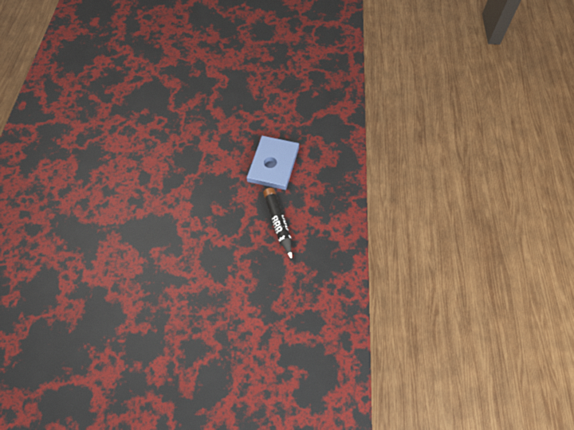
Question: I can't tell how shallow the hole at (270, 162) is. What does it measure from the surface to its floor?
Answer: approximately 1.1 centimeters

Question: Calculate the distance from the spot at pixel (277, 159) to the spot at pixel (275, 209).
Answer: approximately 9.4 centimeters

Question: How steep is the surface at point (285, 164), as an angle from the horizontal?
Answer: approximately 0°

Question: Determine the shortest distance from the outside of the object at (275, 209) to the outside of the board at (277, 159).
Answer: approximately 0.9 centimeters

